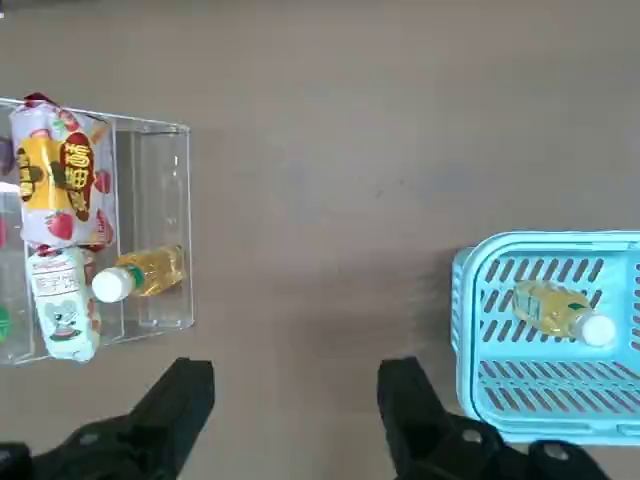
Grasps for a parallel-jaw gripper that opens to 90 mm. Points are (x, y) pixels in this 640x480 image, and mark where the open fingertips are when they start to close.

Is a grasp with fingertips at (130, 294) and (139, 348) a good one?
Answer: No

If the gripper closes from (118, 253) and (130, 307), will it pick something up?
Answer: Yes

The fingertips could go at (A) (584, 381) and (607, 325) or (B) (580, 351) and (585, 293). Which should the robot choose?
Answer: B

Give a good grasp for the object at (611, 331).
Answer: [[570, 345], [595, 300]]

